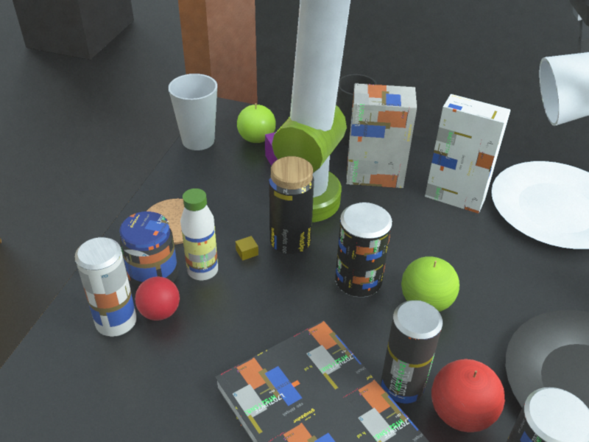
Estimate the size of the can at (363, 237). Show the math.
Real size ≈ 13.1 cm
Opposite edges: (358, 296), (367, 202)
Apparent size = √((367 - 358)² + (296 - 202)²) = 94 px
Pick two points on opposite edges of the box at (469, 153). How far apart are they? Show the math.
Real size ≈ 9.0 cm
Opposite edges: (435, 144), (495, 161)
Apparent size = √((495 - 435)² + (161 - 144)²) = 62 px
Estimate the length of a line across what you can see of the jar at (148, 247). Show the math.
Real size ≈ 8.6 cm
Opposite edges: (141, 212), (154, 276)
Apparent size = √((154 - 141)² + (276 - 212)²) = 65 px
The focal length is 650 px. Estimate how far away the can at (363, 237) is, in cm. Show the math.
Distance = focal length · real size / apparent size = 650 · 13.1 / 94 = 90.6 cm
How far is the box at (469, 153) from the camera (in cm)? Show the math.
Distance = focal length · real size / apparent size = 650 · 9.0 / 62 = 94.4 cm
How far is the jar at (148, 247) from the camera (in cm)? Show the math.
Distance = focal length · real size / apparent size = 650 · 8.6 / 65 = 86.0 cm
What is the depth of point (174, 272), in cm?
90.3
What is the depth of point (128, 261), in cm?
86.3
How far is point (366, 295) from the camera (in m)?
0.895
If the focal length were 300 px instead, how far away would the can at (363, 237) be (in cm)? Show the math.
Distance = focal length · real size / apparent size = 300 · 13.1 / 94 = 41.8 cm
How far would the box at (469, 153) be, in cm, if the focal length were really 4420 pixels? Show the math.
Distance = focal length · real size / apparent size = 4420 · 9.0 / 62 = 641.6 cm
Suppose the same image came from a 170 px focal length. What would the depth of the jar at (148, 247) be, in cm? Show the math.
Distance = focal length · real size / apparent size = 170 · 8.6 / 65 = 22.5 cm
